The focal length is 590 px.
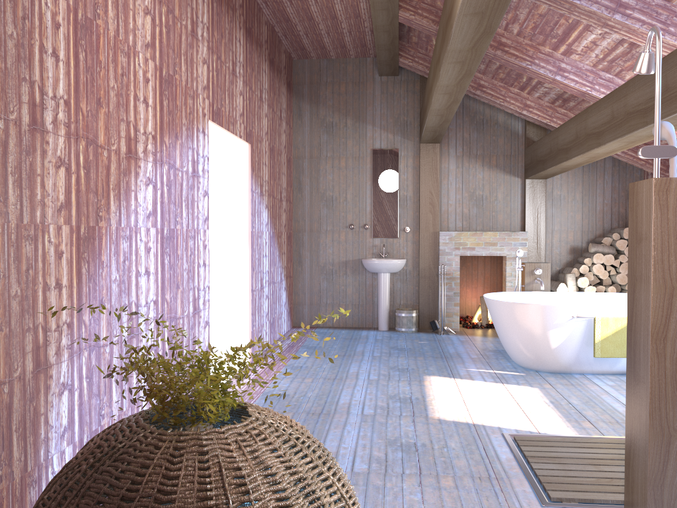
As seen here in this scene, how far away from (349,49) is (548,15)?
10.4 ft

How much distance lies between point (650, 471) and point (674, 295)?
73 centimetres

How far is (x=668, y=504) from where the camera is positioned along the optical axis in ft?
7.84

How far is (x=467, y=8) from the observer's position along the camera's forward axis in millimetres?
3144

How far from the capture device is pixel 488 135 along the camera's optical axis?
7.74 m

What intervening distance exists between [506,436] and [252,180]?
3478mm

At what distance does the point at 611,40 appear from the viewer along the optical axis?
15.7 ft

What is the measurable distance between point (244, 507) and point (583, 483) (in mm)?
2234

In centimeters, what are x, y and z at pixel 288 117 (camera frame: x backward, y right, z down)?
(-768, -65, -179)

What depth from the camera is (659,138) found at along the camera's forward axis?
261 centimetres

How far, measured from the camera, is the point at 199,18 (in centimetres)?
434

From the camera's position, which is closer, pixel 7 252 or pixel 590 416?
pixel 7 252

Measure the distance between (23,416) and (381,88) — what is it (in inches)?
255

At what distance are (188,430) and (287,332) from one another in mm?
6038

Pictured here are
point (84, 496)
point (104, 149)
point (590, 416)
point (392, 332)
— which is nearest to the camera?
point (84, 496)

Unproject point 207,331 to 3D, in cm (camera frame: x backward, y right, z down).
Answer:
(-454, -101, 60)

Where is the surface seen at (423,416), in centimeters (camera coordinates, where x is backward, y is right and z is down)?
(-404, 59, 112)

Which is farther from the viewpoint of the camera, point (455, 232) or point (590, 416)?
point (455, 232)

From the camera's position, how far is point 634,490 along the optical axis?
2.54 meters

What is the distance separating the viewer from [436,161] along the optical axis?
25.3 ft

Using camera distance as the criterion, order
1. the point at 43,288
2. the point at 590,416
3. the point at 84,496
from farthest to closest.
the point at 590,416 > the point at 43,288 > the point at 84,496

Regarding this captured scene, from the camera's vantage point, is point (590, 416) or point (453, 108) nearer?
point (590, 416)

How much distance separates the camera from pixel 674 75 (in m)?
3.59
